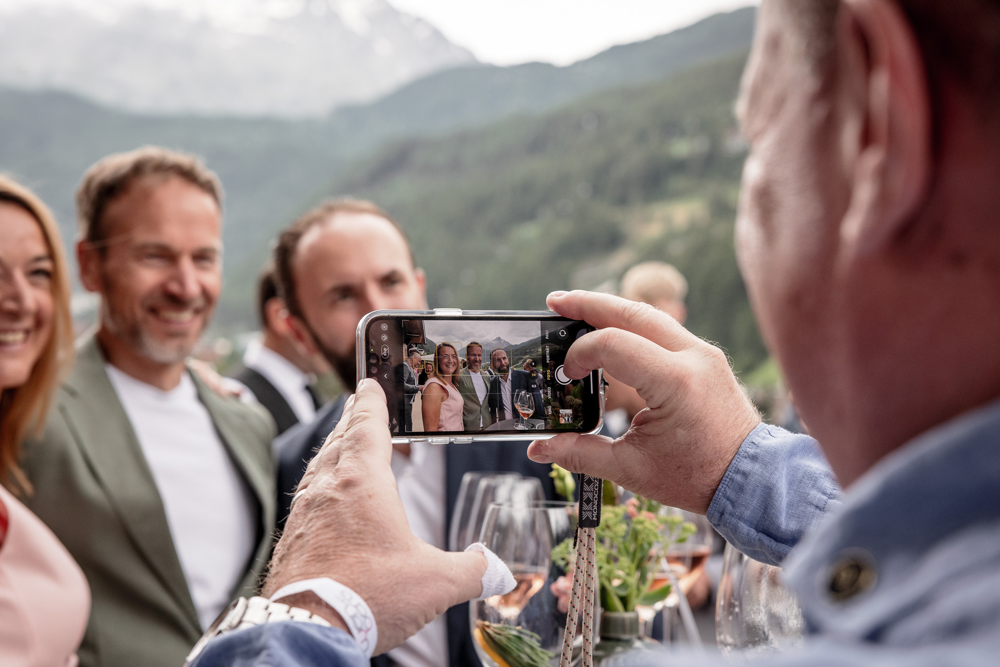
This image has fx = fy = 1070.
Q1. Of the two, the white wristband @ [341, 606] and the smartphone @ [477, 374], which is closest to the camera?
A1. the white wristband

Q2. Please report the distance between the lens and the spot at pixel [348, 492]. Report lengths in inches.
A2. 21.6 inches

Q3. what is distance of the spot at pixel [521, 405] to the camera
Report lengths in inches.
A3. 26.9 inches

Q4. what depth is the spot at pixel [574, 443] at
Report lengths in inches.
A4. 26.5 inches

